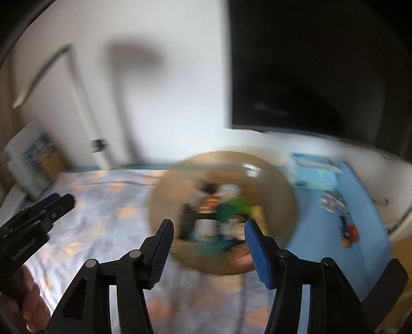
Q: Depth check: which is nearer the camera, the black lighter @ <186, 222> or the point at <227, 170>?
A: The black lighter @ <186, 222>.
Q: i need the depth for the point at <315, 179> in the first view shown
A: 13 inches.
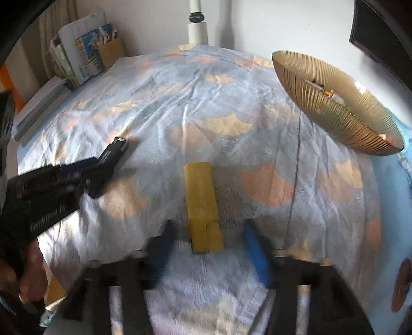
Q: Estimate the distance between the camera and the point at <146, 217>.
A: 5 inches.
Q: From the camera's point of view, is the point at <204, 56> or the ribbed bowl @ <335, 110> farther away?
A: The point at <204, 56>.
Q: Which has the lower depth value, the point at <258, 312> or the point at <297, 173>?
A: The point at <258, 312>.
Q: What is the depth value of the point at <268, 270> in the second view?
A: 3 inches.
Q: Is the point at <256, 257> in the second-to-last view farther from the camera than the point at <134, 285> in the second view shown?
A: Yep.
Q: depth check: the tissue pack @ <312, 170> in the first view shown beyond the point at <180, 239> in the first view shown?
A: Yep.
